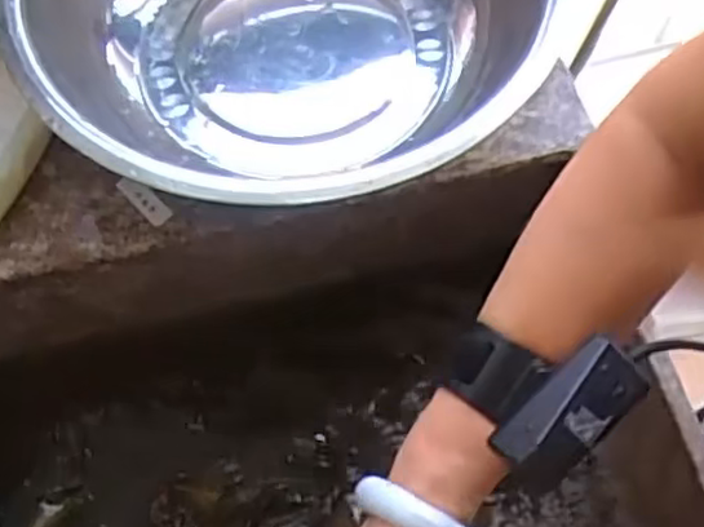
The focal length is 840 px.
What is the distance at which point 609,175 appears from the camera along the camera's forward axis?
39.2 centimetres

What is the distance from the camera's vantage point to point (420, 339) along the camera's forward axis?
67.5 centimetres

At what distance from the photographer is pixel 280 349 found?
0.678 meters

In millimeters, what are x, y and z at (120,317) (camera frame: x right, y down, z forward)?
(-177, 40, 649)

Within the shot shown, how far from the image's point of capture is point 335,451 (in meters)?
0.640

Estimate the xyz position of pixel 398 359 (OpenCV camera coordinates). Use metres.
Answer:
(0.037, 0.076, 0.675)

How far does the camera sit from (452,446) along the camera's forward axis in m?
0.392

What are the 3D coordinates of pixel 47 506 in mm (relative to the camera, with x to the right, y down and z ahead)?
(-218, 174, 614)

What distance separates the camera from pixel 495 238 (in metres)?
0.671

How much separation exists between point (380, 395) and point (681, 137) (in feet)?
1.091

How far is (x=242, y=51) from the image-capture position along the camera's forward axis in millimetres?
608

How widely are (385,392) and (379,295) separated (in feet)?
0.253

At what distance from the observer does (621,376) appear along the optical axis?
1.194 feet

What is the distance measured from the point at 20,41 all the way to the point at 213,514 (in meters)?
0.348

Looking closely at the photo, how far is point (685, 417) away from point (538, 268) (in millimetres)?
184

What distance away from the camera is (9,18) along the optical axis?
1.696 feet

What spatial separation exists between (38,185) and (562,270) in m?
0.361

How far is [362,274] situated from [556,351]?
0.294 metres
